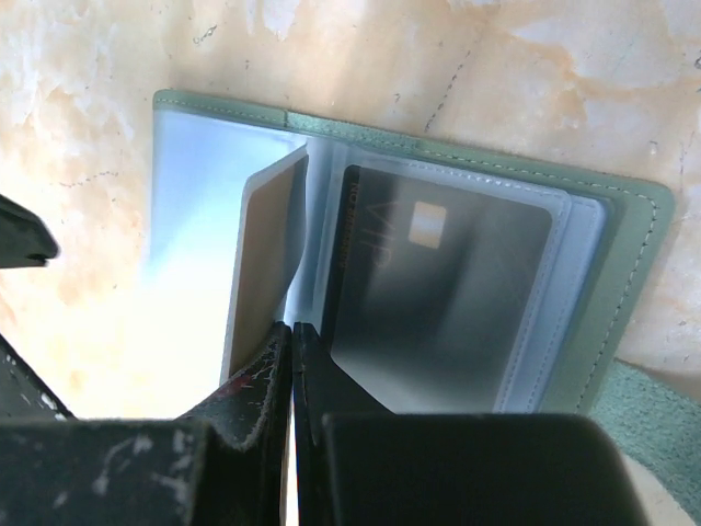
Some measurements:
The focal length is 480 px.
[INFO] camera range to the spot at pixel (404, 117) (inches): 5.1
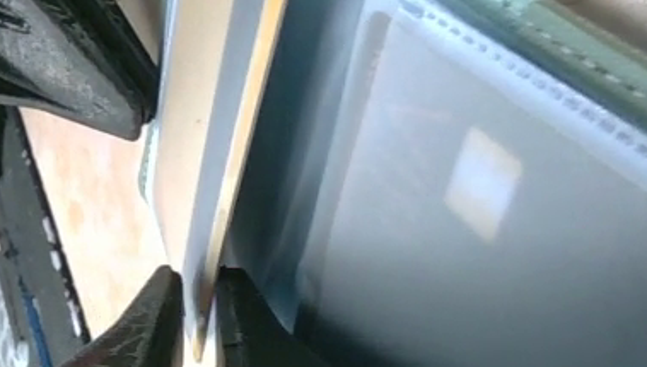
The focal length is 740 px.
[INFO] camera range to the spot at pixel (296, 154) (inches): 4.9
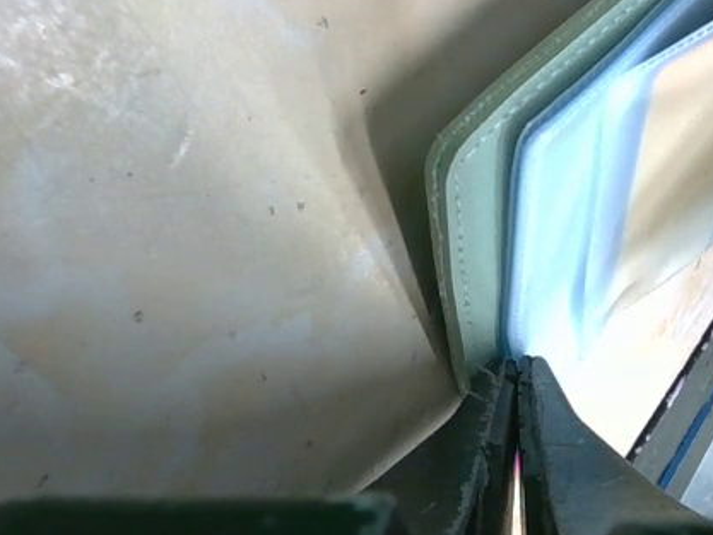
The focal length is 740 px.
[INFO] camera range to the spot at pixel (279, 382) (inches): 4.0
